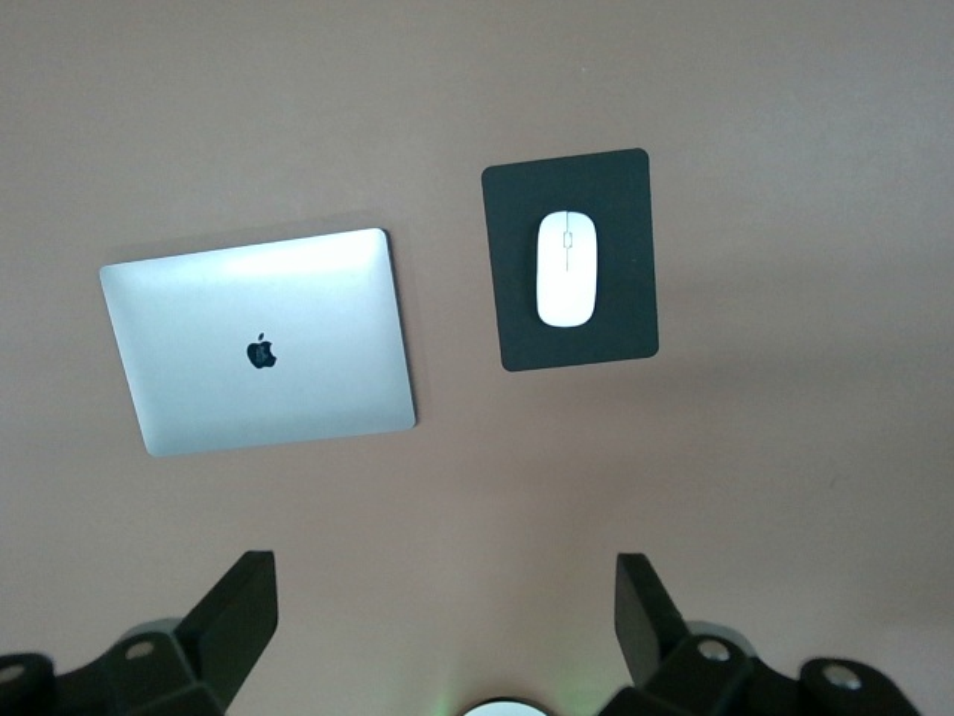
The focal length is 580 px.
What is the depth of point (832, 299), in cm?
58.8
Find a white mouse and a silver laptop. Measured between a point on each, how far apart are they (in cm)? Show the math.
White mouse: at (568, 231), depth ≈ 55.6 cm
Silver laptop: at (266, 343), depth ≈ 60.7 cm
Difference in the image plane ≈ 32.8 cm
Depth difference = 60.7 - 55.6 = 5.1 cm
Distance = √(difference in the image plane² + depth difference²) = √(32.8² + 5.1²) = 33.2 cm
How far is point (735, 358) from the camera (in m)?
0.605
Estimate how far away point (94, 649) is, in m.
0.706
